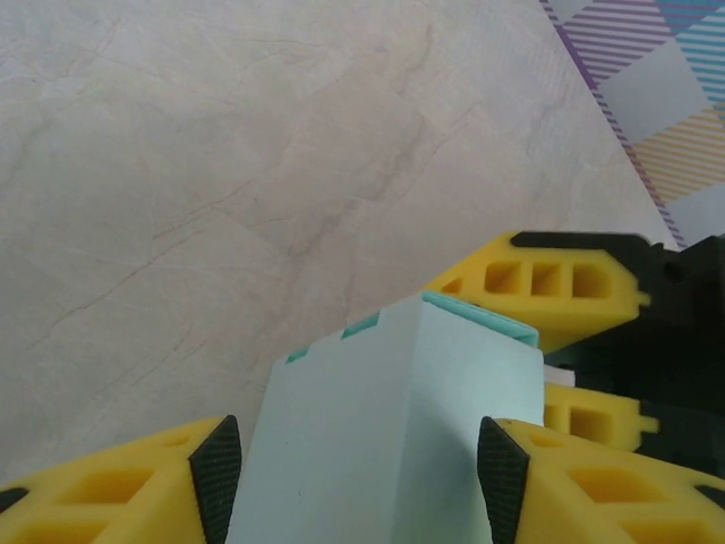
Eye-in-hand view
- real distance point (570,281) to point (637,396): 4.8cm
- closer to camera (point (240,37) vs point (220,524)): point (220,524)
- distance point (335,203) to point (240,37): 9.9cm
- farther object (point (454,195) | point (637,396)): point (454,195)
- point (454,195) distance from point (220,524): 25.1cm
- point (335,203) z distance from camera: 23.2cm
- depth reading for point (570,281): 12.4cm
